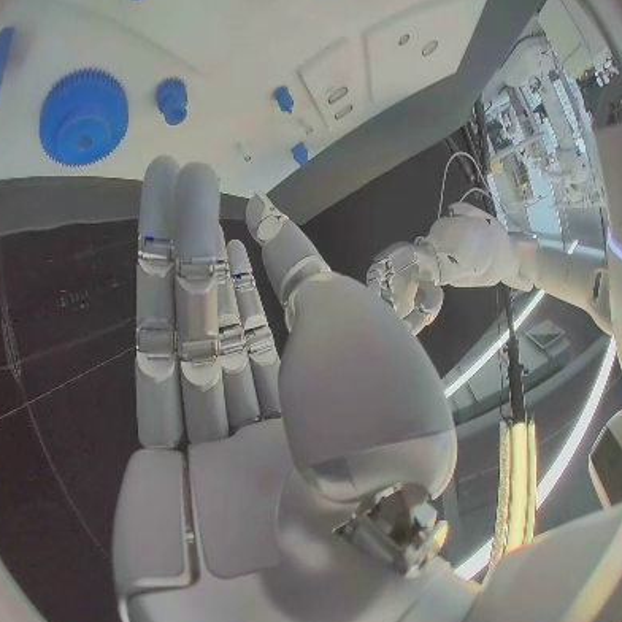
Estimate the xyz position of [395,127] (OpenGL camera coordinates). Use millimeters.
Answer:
(170, 281, -337)

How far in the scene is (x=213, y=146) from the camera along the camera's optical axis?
0.585 ft

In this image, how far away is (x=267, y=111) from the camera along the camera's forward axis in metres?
0.17

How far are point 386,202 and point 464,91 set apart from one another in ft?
1.49

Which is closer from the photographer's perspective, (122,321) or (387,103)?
(387,103)

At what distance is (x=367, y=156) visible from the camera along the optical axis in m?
0.43

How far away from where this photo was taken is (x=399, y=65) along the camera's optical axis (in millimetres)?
163

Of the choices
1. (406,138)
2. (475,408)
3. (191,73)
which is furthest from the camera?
(475,408)

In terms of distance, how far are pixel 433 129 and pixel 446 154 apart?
247 millimetres

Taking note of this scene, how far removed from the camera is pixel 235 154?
21.1cm

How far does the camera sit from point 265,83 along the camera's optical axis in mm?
138

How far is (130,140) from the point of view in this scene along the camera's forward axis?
108mm

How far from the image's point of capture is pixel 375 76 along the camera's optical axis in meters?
0.17

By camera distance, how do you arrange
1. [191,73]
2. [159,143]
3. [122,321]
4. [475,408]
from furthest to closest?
[475,408] > [122,321] > [159,143] > [191,73]

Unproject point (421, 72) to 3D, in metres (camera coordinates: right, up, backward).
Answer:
(0.146, 0.238, -0.183)

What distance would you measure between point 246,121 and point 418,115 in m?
0.34

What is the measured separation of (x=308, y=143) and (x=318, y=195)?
0.949 feet

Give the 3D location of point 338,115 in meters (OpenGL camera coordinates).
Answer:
(0.037, 0.192, -0.218)

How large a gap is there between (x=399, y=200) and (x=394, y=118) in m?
0.45

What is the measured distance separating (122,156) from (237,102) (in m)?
0.11

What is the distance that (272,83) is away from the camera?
0.463 ft

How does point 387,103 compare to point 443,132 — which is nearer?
point 387,103

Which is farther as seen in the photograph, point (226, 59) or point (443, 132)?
point (443, 132)
